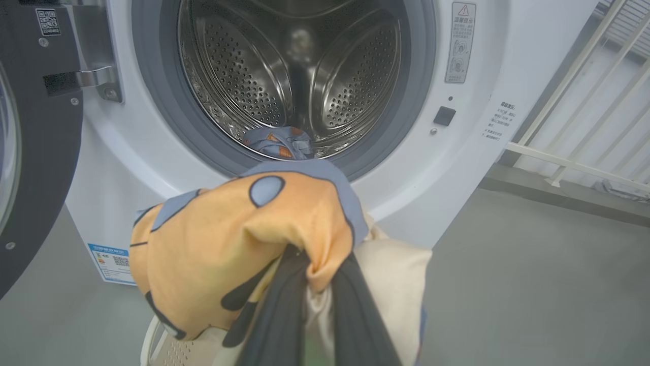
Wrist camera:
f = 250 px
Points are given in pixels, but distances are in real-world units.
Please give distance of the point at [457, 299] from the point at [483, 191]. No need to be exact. 72 cm
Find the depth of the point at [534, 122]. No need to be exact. 112 cm
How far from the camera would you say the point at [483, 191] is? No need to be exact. 116 cm
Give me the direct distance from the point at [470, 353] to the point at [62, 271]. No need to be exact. 85 cm
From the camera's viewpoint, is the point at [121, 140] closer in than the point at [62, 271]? yep
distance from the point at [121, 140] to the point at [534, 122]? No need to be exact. 150 cm
